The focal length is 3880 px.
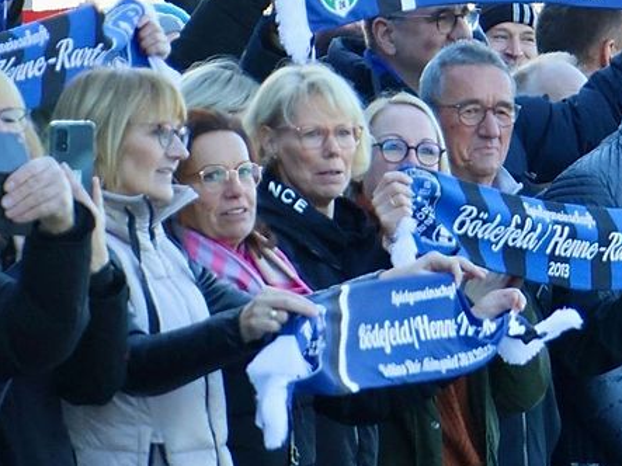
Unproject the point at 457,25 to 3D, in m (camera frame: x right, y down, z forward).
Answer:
(0.54, -0.76, 14.30)

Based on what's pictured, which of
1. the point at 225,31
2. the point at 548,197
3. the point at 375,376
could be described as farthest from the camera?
the point at 225,31

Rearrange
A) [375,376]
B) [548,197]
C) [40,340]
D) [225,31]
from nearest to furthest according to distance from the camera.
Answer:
[40,340], [375,376], [548,197], [225,31]

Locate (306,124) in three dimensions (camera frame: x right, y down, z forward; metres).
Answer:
(-0.01, -0.31, 10.88)

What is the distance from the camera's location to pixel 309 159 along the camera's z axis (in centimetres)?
1086

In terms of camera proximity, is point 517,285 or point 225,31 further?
point 225,31

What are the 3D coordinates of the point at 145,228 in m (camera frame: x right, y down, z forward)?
(-0.42, -0.01, 9.72)

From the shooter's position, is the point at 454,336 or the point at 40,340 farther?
the point at 454,336

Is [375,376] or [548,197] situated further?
[548,197]

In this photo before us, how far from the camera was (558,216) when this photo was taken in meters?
11.4

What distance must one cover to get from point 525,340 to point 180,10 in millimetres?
7292

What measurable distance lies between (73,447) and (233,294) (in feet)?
3.23

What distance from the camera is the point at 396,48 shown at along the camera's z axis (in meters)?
14.3

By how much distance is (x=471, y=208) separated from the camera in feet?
36.2

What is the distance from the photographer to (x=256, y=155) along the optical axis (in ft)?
36.0

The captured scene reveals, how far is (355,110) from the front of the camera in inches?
434

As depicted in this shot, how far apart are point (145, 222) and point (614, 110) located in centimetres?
441

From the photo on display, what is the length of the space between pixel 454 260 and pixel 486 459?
3.24 feet

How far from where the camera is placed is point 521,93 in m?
14.8

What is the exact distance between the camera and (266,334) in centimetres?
924

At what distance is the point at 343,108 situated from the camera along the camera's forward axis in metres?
10.9

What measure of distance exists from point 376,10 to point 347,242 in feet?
11.0

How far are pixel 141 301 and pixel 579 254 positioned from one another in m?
2.25
